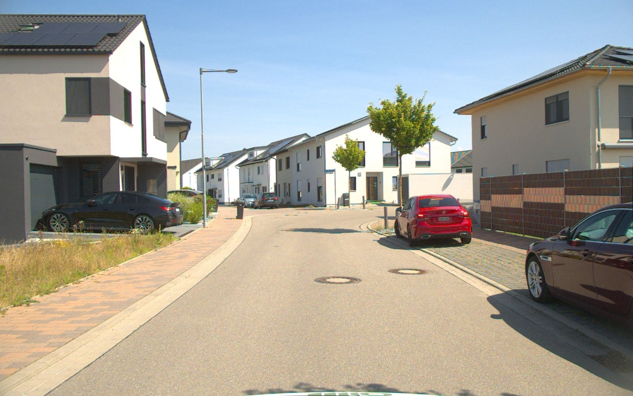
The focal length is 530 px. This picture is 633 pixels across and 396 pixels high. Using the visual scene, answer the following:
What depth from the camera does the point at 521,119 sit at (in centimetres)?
2604

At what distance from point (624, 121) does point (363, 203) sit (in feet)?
94.6

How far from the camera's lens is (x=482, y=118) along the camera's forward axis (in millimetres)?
30020

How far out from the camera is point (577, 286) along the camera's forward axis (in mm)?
7712

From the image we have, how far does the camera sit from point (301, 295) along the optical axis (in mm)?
8213

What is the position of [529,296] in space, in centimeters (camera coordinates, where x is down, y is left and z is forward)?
(145, -312, 798)

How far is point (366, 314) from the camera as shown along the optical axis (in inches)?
274

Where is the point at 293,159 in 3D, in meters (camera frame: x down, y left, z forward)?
(-3.70, 3.13, 58.34)

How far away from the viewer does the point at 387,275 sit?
1018cm

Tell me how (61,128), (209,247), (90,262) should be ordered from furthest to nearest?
(61,128), (209,247), (90,262)

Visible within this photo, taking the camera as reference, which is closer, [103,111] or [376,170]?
[103,111]

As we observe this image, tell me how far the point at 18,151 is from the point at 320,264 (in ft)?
38.3

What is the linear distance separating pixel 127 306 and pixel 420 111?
1552 cm

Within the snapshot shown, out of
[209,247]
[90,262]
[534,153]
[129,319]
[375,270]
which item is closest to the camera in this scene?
[129,319]

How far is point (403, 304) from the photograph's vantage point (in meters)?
7.59

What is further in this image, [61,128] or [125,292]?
[61,128]

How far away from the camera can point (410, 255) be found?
1348cm

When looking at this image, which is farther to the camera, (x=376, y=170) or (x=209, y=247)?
(x=376, y=170)

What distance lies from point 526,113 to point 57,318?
78.0 ft

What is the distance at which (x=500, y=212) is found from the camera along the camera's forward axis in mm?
18615

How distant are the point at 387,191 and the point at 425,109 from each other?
2963cm

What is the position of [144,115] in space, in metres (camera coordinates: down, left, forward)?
(-3.56, 8.41, 25.29)

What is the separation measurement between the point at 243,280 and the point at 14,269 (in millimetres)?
3772
